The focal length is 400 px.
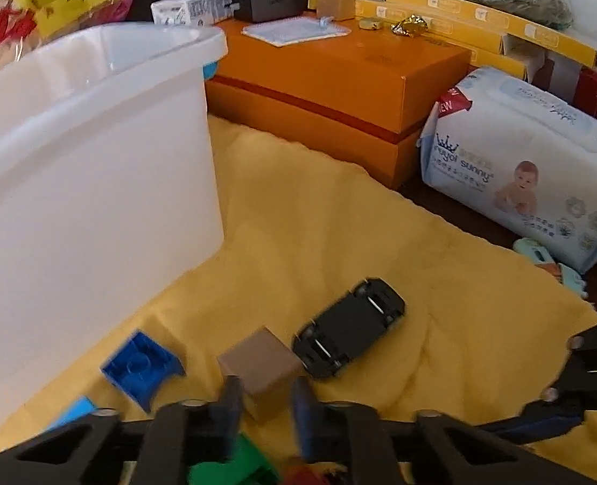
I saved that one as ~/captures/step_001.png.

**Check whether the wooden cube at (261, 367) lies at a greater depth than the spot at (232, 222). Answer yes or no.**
No.

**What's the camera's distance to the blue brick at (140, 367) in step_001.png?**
Roughly 18.3 cm.

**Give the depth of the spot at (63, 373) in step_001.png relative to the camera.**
Roughly 18.8 cm.

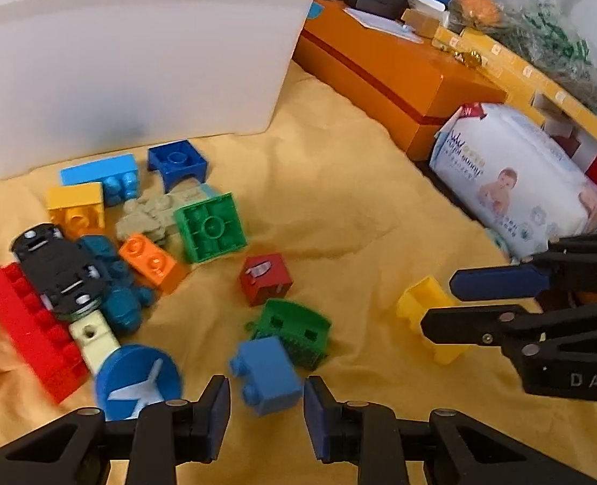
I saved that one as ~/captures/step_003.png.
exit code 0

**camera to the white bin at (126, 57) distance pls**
Roughly 21.4 cm.

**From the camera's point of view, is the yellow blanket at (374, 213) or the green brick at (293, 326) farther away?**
The yellow blanket.

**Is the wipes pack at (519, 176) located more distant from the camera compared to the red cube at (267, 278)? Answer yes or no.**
Yes.

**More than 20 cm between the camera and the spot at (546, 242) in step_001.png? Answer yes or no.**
Yes.

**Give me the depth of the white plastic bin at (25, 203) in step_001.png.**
Roughly 13.1 cm.

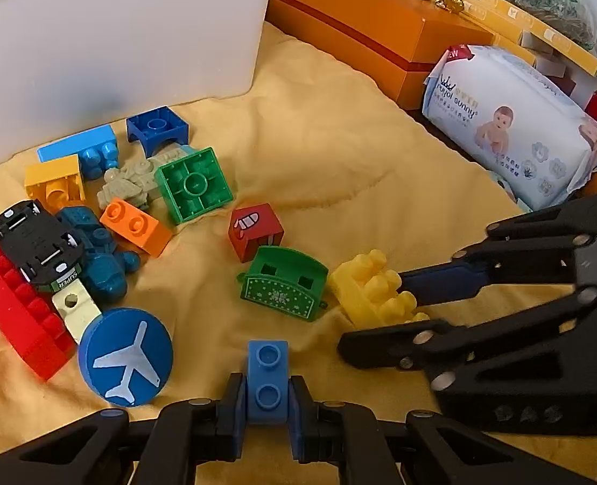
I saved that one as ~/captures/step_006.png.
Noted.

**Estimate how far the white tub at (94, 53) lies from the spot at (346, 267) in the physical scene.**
Roughly 20.0 cm.

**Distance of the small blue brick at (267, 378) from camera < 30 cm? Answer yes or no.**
Yes.

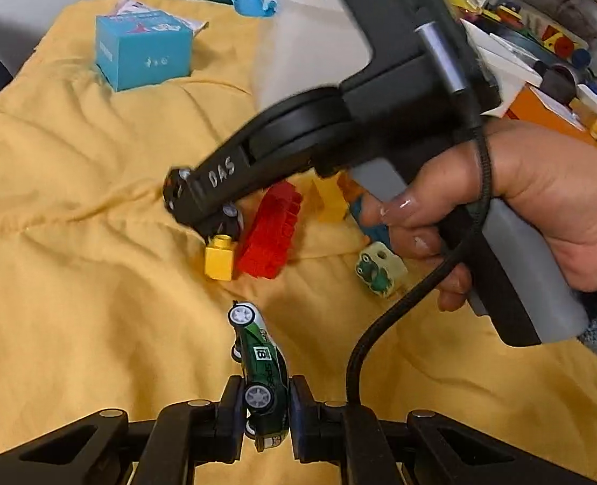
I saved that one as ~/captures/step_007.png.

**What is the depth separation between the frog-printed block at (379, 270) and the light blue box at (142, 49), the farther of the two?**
Roughly 9.1 cm.

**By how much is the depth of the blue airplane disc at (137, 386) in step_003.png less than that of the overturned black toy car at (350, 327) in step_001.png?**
5.3 cm.

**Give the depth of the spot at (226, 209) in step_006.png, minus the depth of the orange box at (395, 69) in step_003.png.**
-15.0 cm.

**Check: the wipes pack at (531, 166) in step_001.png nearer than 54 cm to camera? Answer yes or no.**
Yes.

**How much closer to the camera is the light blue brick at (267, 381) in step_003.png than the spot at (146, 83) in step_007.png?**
20.0 cm.

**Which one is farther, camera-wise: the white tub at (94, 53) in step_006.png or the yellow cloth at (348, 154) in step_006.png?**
The yellow cloth.

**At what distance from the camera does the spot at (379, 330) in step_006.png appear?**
Roughly 15.3 cm.

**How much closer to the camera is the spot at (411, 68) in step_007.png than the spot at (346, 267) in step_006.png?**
7.0 cm.

